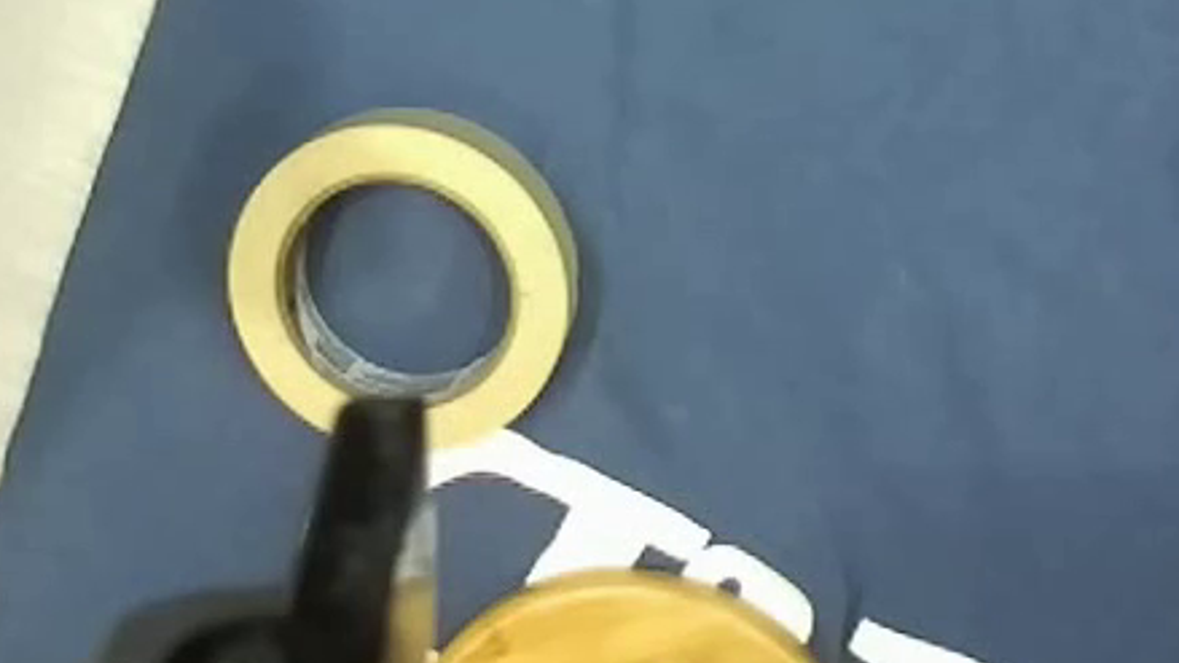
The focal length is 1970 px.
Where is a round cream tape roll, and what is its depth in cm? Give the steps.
Pixel: (401, 148)
Edges: (232, 247), (572, 302)
Apparent size = sqrt((572 - 232)**2 + (302 - 247)**2) = 344 px
True size ~ 11.4 cm
Depth = focal length * true size / apparent size = 1970 * 11.4 / 344 = 65.3 cm
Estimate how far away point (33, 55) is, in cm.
68.6
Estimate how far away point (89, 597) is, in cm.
72.5
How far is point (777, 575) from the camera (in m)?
0.672
